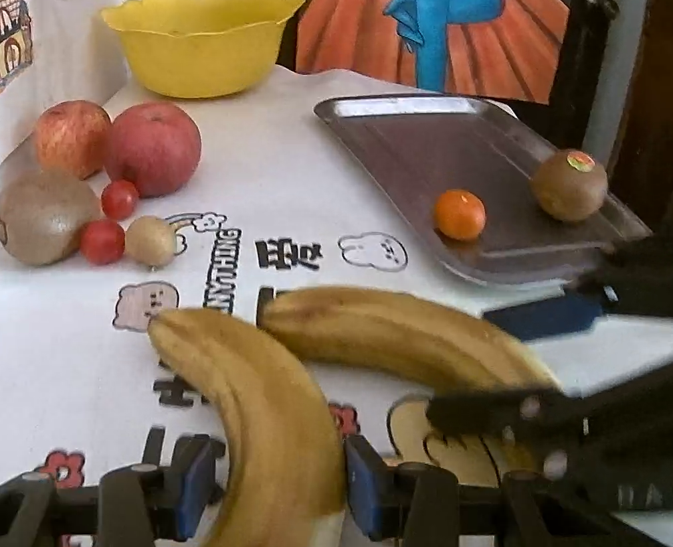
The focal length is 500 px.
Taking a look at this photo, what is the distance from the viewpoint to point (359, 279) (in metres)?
0.27

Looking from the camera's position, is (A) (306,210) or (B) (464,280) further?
(A) (306,210)

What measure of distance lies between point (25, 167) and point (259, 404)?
12.28 inches

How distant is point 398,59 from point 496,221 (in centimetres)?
68.0

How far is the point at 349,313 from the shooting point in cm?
19.7

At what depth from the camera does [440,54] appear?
916mm

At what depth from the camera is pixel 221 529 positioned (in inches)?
4.45

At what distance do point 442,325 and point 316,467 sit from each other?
8.4cm

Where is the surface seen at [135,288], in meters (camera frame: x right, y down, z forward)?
(-0.103, 0.007, 0.241)

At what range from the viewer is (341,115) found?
0.47m

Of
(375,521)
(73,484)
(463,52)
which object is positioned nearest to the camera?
(375,521)

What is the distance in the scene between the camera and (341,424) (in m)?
0.19

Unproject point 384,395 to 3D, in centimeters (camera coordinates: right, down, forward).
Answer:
(2.0, 5.0, 20.2)

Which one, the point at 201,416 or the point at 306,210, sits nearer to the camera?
the point at 201,416

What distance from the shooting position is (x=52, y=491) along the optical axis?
0.08m

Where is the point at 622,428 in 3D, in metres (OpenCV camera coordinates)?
(0.079, 0.039, 0.114)

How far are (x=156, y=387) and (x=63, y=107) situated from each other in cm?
25.2

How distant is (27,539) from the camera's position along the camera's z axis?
5.9 centimetres

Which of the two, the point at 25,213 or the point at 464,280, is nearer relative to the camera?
the point at 25,213

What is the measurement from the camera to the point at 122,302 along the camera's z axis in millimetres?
232

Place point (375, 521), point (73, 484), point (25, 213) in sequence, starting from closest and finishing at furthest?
1. point (375, 521)
2. point (73, 484)
3. point (25, 213)

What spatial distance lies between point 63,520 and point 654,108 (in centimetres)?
113.4

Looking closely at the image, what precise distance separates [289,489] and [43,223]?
201 mm
